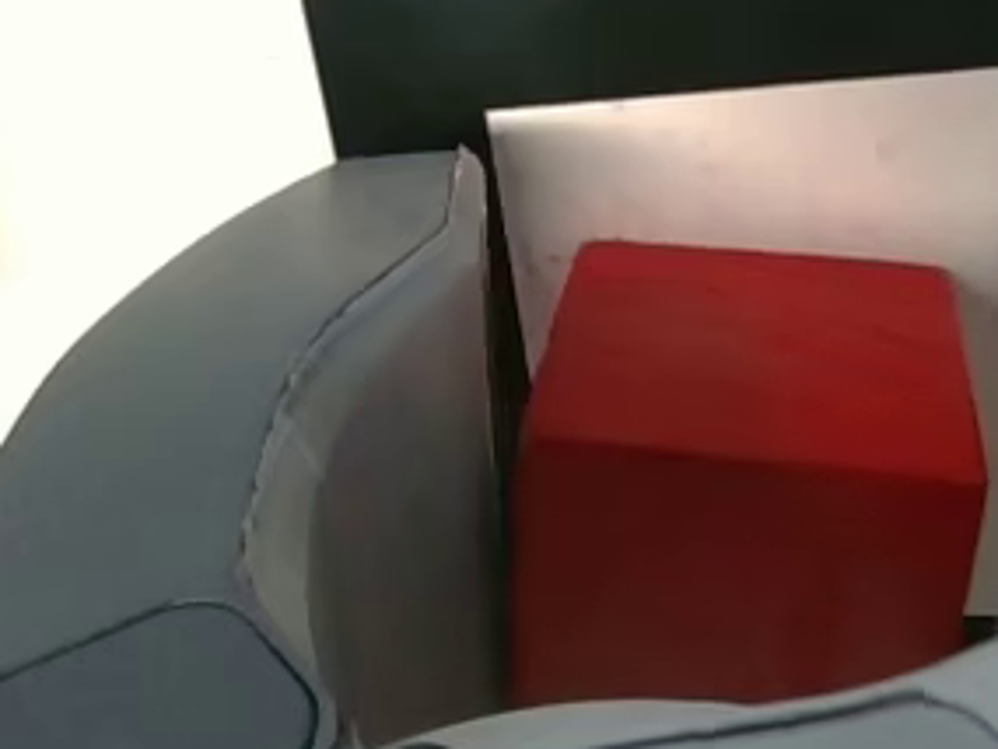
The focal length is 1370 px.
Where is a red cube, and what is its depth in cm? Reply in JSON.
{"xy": [751, 481], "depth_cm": 11.6}
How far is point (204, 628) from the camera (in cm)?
7.3
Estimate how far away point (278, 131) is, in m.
0.154
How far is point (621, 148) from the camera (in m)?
0.147
